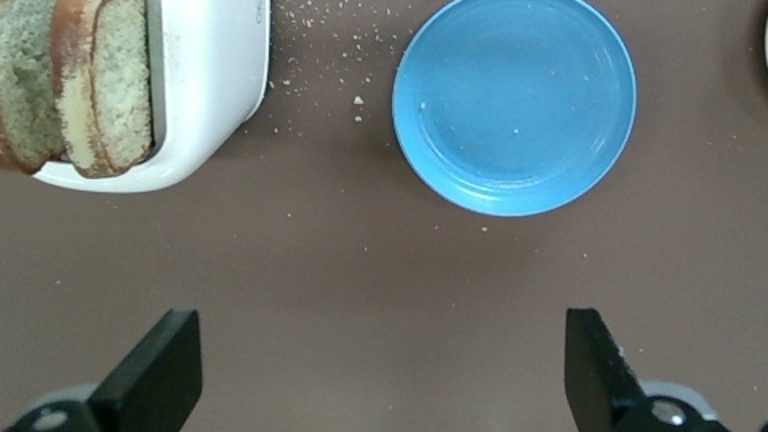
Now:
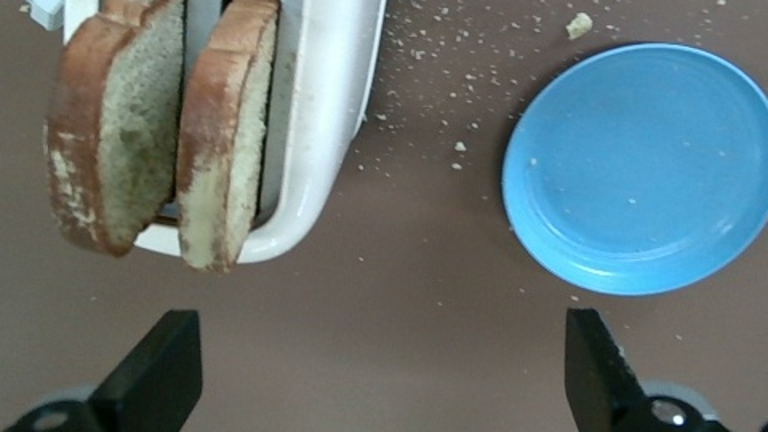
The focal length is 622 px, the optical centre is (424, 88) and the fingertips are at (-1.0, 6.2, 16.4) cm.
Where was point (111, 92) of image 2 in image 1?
out of view
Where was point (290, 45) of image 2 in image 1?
out of view
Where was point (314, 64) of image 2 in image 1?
[176, 10]
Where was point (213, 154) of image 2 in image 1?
[76, 64]
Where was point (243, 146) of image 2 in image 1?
[116, 72]
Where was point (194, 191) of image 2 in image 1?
[66, 96]
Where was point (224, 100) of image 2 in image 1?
[81, 23]
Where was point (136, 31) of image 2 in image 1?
out of view
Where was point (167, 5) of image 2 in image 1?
out of view
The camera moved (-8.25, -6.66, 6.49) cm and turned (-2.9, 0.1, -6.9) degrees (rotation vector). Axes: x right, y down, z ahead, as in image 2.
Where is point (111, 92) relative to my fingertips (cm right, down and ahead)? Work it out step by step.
Same point in image 1: out of view, so can't triangulate
Depth by eye ≈ 22.1 cm
Right of the camera = (x - centre x) × depth / focal length = (111 - 424) × 22.1 / 622 = -11.1 cm
Down from the camera = (y - centre y) × depth / focal length = (92 - 88) × 22.1 / 622 = 0.1 cm
From the fingertips = (right, down, depth) - fingertips = (-11.1, 0.1, 22.1) - (-1.0, 6.2, 16.4) = (-10.1, -6.1, 5.7) cm
Between the fingers? no
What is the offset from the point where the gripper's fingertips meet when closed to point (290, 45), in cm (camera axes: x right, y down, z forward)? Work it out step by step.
Same point in image 1: out of view, so can't triangulate
Depth by eye ≈ 27.8 cm
Right of the camera = (x - centre x) × depth / focal length = (290 - 424) × 27.8 / 622 = -6.0 cm
Down from the camera = (y - centre y) × depth / focal length = (45 - 88) × 27.8 / 622 = -1.9 cm
From the fingertips = (right, down, depth) - fingertips = (-6.0, -1.9, 27.8) - (-1.0, 6.2, 16.4) = (-5.0, -8.1, 11.4) cm
Between the fingers? no
